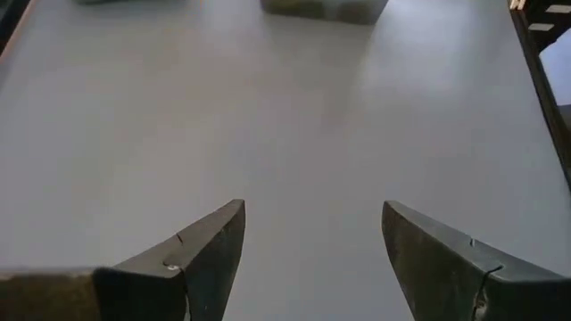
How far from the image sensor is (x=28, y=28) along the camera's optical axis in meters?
0.39

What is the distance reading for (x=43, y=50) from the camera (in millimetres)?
374

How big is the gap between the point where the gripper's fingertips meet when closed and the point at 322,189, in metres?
0.21

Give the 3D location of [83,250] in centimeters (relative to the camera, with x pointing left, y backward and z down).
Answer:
(20.5, -28.6, 8.7)

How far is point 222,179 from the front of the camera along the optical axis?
12.60 inches

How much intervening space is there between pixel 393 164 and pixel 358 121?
0.07 m

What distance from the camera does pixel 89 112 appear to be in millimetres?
343

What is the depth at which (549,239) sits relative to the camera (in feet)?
1.02

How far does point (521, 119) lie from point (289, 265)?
0.35m

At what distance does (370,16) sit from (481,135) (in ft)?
0.72

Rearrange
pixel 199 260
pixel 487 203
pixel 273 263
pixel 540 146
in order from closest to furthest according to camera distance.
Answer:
1. pixel 199 260
2. pixel 273 263
3. pixel 487 203
4. pixel 540 146

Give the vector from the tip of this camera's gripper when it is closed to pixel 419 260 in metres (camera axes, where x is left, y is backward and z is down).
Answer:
(-0.027, 0.029, 0.008)

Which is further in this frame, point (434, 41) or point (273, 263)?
point (434, 41)

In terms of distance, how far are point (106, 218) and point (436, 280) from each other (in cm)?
32.1

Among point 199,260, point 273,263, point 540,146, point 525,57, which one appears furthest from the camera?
point 525,57

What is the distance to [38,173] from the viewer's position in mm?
313

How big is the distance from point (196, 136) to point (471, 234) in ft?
1.07

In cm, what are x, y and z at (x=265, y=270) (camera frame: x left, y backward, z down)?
(2.3, -28.7, 10.7)

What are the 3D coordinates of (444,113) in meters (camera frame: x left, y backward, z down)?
(-0.200, -0.367, -0.063)

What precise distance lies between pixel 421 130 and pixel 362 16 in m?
0.18

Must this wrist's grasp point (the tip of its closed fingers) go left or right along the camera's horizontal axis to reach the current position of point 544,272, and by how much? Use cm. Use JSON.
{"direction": "right", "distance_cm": 4.3}

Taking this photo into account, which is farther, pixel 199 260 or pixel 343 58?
pixel 343 58

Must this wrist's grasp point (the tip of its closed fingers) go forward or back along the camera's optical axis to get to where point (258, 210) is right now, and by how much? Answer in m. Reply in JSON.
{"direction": "forward", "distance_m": 0.200}

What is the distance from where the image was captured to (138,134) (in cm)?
33.6

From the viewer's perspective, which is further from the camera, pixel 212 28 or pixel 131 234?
pixel 212 28

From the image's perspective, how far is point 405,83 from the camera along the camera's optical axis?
382mm

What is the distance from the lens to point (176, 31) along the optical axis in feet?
1.30
